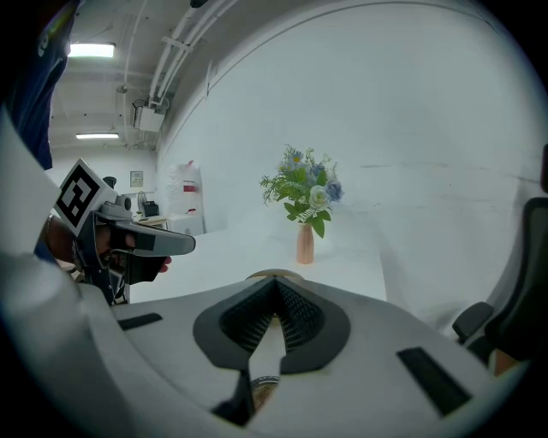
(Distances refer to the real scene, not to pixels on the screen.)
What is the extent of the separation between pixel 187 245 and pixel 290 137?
23.19 inches

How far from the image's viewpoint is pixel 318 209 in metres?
0.223

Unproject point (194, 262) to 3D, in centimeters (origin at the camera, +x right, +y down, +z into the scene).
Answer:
(-29.1, 17.1, 40.3)

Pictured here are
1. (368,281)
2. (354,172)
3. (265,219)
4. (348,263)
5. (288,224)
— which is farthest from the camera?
(265,219)

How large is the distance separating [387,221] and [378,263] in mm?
143

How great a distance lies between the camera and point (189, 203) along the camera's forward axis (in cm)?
109.5

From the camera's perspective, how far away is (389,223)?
36.1 cm

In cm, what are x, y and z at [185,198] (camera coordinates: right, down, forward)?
(-84.8, -15.3, 106.0)

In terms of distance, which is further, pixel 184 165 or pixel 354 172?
pixel 184 165

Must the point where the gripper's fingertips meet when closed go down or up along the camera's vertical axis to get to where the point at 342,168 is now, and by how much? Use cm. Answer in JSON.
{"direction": "up", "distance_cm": 22.5}

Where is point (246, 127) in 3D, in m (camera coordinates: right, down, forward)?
(-0.186, -0.545, 0.705)

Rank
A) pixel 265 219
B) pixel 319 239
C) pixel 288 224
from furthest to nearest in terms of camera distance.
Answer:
pixel 265 219 → pixel 288 224 → pixel 319 239

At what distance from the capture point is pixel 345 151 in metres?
0.419

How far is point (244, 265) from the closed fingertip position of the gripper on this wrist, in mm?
320

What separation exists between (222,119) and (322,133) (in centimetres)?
85.4

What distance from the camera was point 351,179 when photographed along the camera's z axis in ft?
1.385

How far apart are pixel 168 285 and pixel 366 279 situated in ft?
1.715

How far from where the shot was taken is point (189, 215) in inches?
42.85

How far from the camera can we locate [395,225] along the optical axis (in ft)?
1.142

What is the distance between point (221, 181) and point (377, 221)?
3.170ft

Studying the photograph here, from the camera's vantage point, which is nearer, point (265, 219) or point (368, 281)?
point (368, 281)

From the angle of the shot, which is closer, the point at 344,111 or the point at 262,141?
the point at 344,111

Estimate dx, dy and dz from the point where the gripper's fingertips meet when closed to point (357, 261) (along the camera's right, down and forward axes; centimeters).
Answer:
(27.3, 10.1, 26.3)

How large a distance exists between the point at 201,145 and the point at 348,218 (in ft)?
4.544

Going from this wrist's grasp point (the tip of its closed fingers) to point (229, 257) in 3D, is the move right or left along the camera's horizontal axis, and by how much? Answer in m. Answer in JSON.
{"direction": "left", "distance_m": 0.161}

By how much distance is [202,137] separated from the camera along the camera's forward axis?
3.539ft

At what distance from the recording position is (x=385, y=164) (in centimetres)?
34.4
